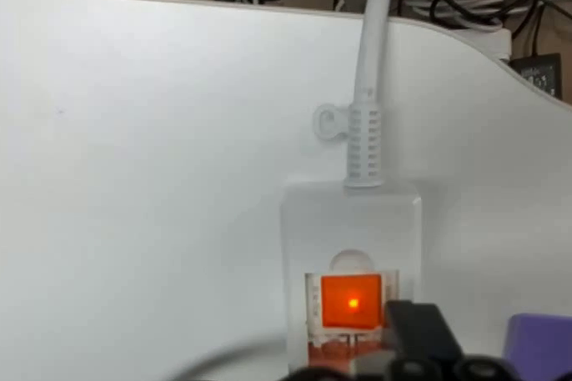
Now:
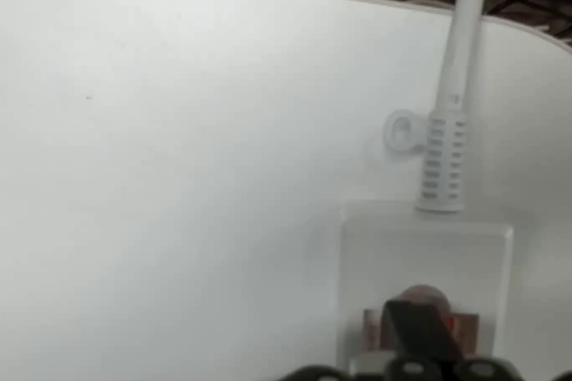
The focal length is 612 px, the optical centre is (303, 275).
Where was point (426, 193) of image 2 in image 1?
[352, 172]
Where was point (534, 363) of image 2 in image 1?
[462, 315]
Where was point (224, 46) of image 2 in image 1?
[171, 58]
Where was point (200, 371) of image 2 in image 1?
[176, 340]
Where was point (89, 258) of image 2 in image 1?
[71, 249]
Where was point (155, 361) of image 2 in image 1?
[136, 334]
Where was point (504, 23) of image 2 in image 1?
[410, 23]
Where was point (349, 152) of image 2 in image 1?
[287, 142]
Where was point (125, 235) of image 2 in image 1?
[100, 227]
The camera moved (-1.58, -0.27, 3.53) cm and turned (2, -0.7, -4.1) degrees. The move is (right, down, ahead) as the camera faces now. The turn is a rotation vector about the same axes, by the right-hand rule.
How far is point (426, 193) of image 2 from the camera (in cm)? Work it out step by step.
In image 1: (352, 172)
Lens distortion: small
With the camera's turn undone = (352, 172) rotated by (-2, 0.7, 4.1) degrees = (366, 198)
Shift in x = 366 - 426 = -60 px
Pixels from centre = 366 - 303 = 63 px
Depth = (focal length × move right - pixels from centre × move ahead) / shift = (612 × (-1.58) - 63 × 3.53) / (-60) = (-966.96 - 222.39) / (-60) = -1189.35 / (-60) = 19.8 cm
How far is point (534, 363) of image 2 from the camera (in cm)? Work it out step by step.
In image 1: (462, 315)
Lens distortion: small
With the camera's turn undone = (462, 315) rotated by (-2, 0.7, 4.1) degrees = (466, 348)
Shift in x = 466 - 534 = -68 px
Pixels from centre = 466 - 303 = 163 px
Depth = (focal length × move right - pixels from centre × move ahead) / shift = (612 × (-1.58) - 163 × 3.53) / (-68) = (-966.96 - 575.39) / (-68) = -1542.35 / (-68) = 22.7 cm
